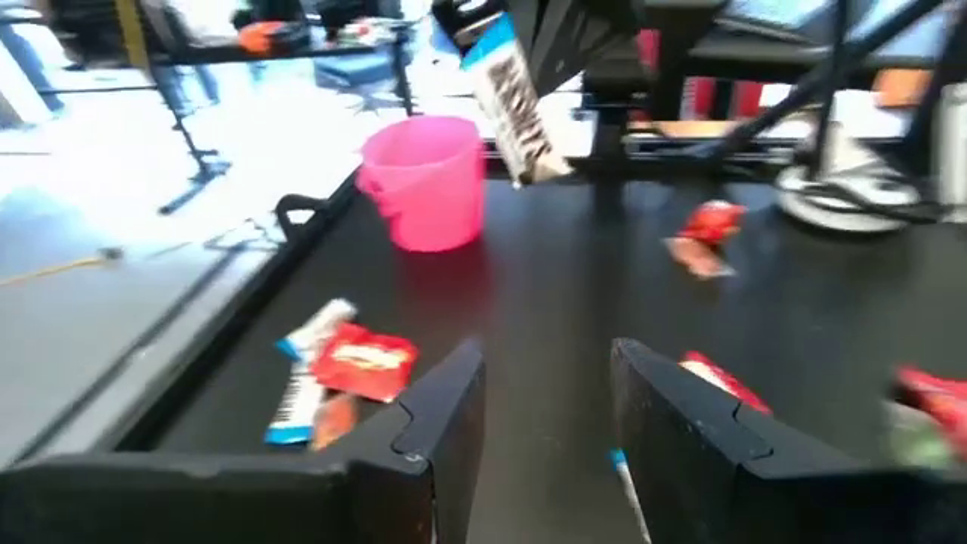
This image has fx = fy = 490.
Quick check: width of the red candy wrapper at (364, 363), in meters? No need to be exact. 0.08 meters.
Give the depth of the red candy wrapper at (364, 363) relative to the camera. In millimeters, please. 428 millimeters.
